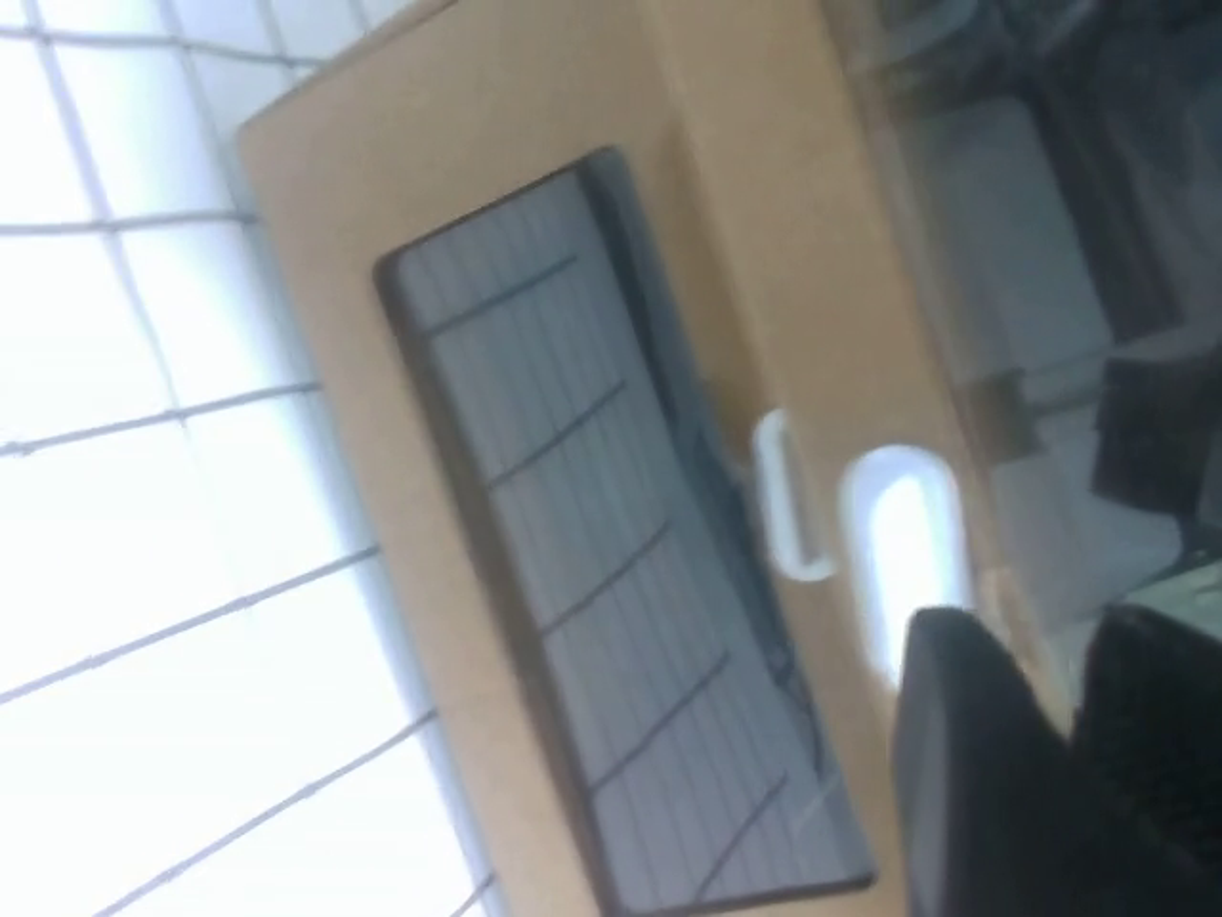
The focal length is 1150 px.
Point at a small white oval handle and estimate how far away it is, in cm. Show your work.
Location: (778, 501)
Edge pixels: (758, 425), (809, 581)
Apparent size = √((809 − 758)² + (581 − 425)²) = 164 px
Real size ≈ 3.7 cm
Depth = focal length × real size / apparent size = 1150 × 3.7 / 164 = 25.9 cm
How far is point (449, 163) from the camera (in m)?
0.289
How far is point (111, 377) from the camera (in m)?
0.275
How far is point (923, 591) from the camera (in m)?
0.240
